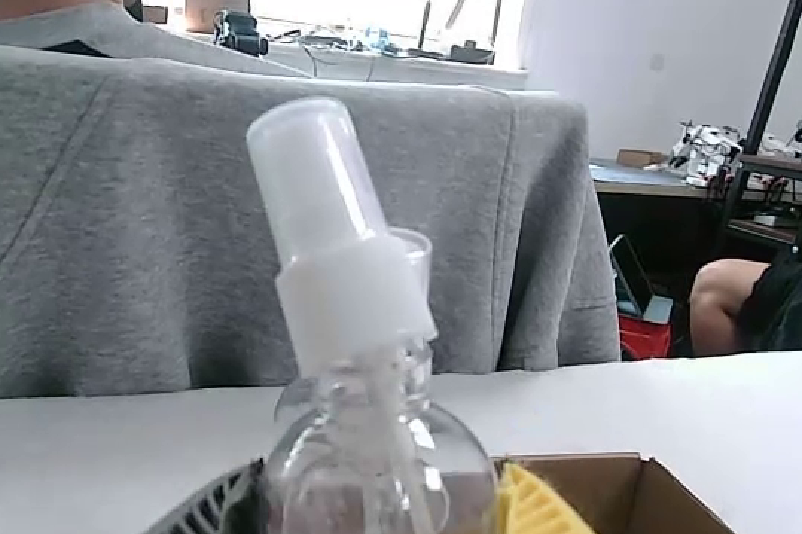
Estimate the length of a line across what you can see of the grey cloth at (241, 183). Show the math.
True size ~ 17.7 cm
Opposite edges: (241, 75), (241, 384)
Size in pixels = 384 - 75 = 309 px
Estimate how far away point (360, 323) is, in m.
0.106
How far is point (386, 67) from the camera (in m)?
2.036
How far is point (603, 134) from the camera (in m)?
2.206
